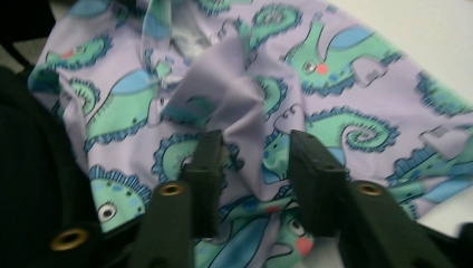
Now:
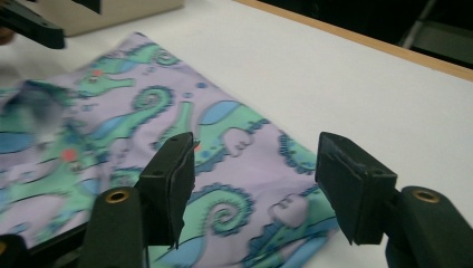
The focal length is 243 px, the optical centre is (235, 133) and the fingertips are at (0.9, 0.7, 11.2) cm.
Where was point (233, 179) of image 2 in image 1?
[365, 105]
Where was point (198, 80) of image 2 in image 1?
[326, 4]
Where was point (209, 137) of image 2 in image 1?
[338, 62]
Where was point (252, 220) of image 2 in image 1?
[398, 143]
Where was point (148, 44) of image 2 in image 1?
out of view
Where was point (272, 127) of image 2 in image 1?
[408, 64]
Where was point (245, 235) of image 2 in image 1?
[391, 155]
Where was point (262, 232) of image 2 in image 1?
[411, 156]
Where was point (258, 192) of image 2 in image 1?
[395, 121]
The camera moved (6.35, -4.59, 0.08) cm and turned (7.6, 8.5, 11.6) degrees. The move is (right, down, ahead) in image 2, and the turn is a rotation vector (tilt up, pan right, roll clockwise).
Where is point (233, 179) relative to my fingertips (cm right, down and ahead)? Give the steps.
Match in image 1: (365, 105)
Lens distortion: small
Without the rotation = (365, 105) rotated by (-7.6, -8.5, -11.6) degrees = (316, 118)
Parallax in x = 316 - 233 = 83 px
Pixels from centre = 316 - 235 = 81 px
Depth = (focal length · move right - pixels from centre · move ahead) / parallax = (243 · 6.35 - 81 · 0.08) / 83 = (1543.05 - 6.48) / 83 = 1536.57 / 83 = 18.5 cm
Right of the camera = (x - centre x) · depth / focal length = (233 - 235) · 18.5 / 243 = -0.2 cm
Down from the camera = (y - centre y) · depth / focal length = (179 - 133) · 18.5 / 243 = 3.5 cm
Offset = (right, down, depth) - fingertips = (-0.2, 3.5, 18.5) - (0.9, 0.7, 11.2) = (-1.1, 2.8, 7.3) cm
Is that point where the fingertips would close? no
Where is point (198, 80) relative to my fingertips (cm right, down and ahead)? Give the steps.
Match in image 1: (326, 4)
Lens distortion: small
Without the rotation = (326, 4) rotated by (-7.6, -8.5, -11.6) degrees = (261, 36)
Parallax in x = 261 - 198 = 63 px
Pixels from centre = 261 - 235 = 26 px
Depth = (focal length · move right - pixels from centre · move ahead) / parallax = (243 · 6.35 - 26 · 0.08) / 63 = (1543.05 - 2.08) / 63 = 1540.97 / 63 = 24.5 cm
Right of the camera = (x - centre x) · depth / focal length = (198 - 235) · 24.5 / 243 = -3.7 cm
Down from the camera = (y - centre y) · depth / focal length = (80 - 133) · 24.5 / 243 = -5.3 cm
Offset = (right, down, depth) - fingertips = (-3.7, -5.3, 24.5) - (0.9, 0.7, 11.2) = (-4.6, -6.0, 13.3) cm
Is that point where the fingertips would close? no
